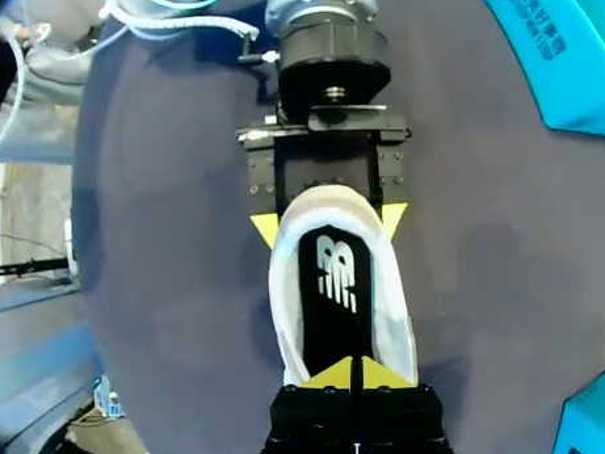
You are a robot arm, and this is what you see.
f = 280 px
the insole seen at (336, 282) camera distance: 20.9 cm
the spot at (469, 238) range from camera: 24.0 cm
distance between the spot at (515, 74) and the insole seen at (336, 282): 35.1 cm
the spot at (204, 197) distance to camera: 26.9 cm
